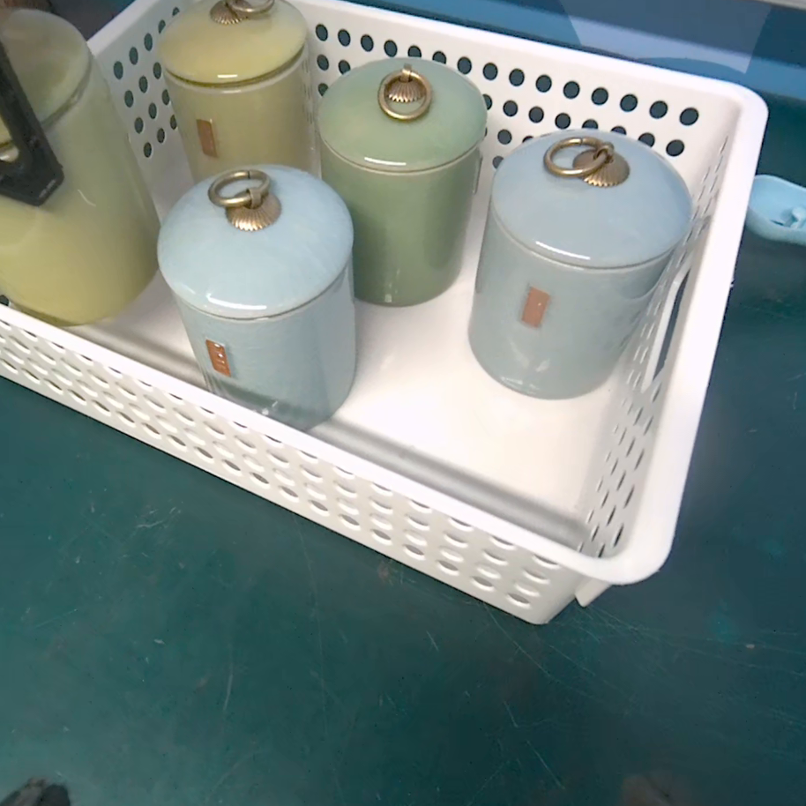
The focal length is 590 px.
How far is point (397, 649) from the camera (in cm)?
25.6
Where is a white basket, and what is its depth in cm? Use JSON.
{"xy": [514, 494], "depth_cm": 28.8}
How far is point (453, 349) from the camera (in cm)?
32.8
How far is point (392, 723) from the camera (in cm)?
24.2
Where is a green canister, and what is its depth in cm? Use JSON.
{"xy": [402, 119], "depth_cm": 27.1}
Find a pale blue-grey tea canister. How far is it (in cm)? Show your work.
Location: (591, 211)
Edge pixels: (487, 218), (648, 304)
Span in the image = √((648 − 487)² + (304 − 218)²) = 183 px
Actual span ≈ 7.7 cm
Depth = focal length × actual span / span in the image = 590 × 7.7 / 183 = 24.8 cm
